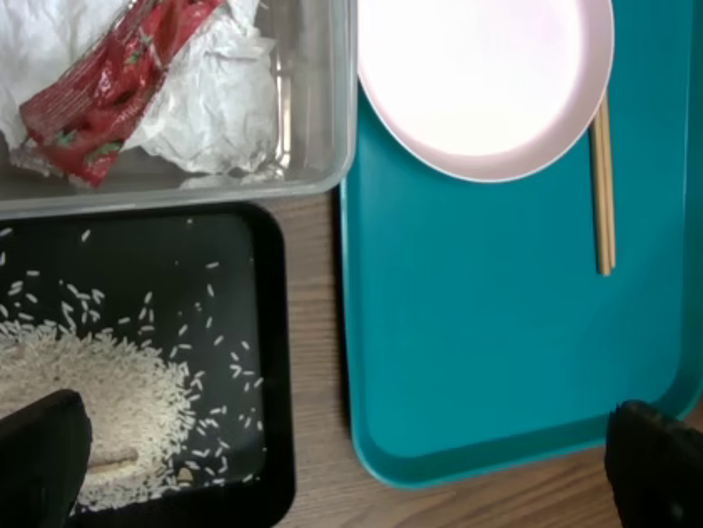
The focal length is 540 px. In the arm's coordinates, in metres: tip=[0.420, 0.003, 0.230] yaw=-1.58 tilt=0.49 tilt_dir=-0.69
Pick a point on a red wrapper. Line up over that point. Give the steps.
Red wrapper: at (84, 116)
Where the gripper would land: (221, 254)
Gap right in the picture ~ -0.064 m
Gap up in the picture ~ 0.071 m
Picture right, in the arm's axes = (cos(yaw), sin(yaw)) = (cos(-1.58), sin(-1.58)) = (-0.009, -1.000)
Picture up, in the arm's axes = (-sin(yaw), cos(yaw)) = (1.000, -0.009)
Move = gap right * picture right + gap up * picture up = -0.064 * (-0.009, -1.000) + 0.071 * (1.000, -0.009) = (0.072, 0.063) m
Goal = tip + move = (0.420, 0.003) + (0.072, 0.063) = (0.492, 0.066) m
Distance to move = sqrt(0.072**2 + 0.063**2) = 0.096 m
Lined up to begin with (within 0.02 m)? 0.096 >= 0.02, so no
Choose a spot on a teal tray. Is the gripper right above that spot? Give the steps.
Teal tray: at (503, 343)
Where the gripper would land: (221, 254)
Gap right in the picture ~ 0.196 m
Gap up in the picture ~ -0.070 m
Picture right, in the arm's axes = (cos(yaw), sin(yaw)) = (cos(-1.58), sin(-1.58)) = (-0.009, -1.000)
Picture up, in the arm's axes = (-sin(yaw), cos(yaw)) = (1.000, -0.009)
Move = gap right * picture right + gap up * picture up = 0.196 * (-0.009, -1.000) + (-0.070) * (1.000, -0.009) = (-0.072, -0.195) m
Goal = tip + move = (0.420, 0.003) + (-0.072, -0.195) = (0.348, -0.192) m
Distance to move = sqrt((-0.072)**2 + (-0.195)**2) = 0.208 m
Lined up (within 0.02 m)? 0.208 >= 0.02, so no
